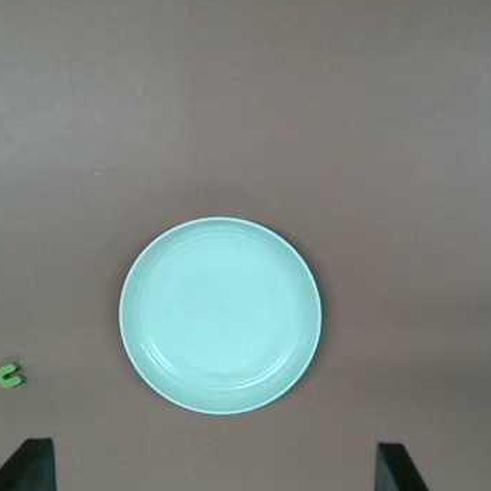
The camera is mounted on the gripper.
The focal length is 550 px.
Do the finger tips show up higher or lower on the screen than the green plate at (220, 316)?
lower
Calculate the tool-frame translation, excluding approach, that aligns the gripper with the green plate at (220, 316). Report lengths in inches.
0.8 inches left / 1.8 inches down
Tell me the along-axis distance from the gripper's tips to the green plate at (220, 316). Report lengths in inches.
15.3 inches
